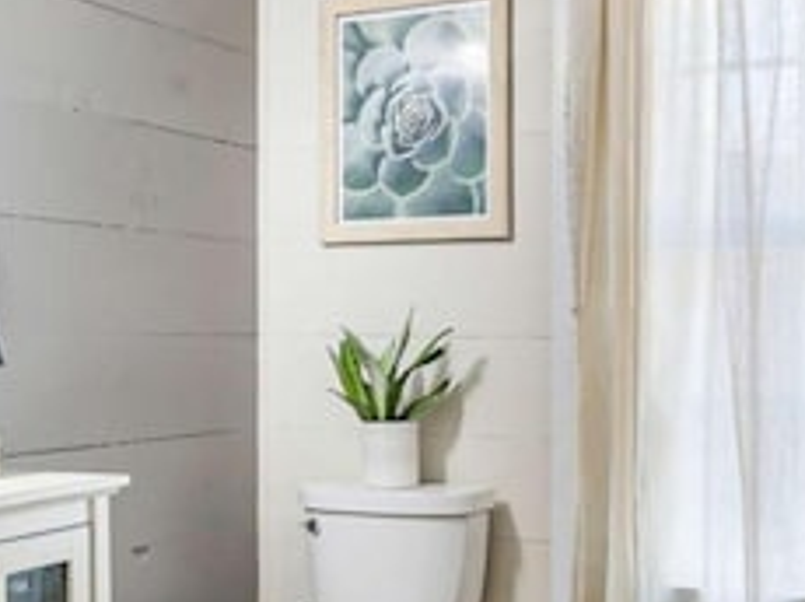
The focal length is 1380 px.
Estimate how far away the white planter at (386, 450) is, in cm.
311.9
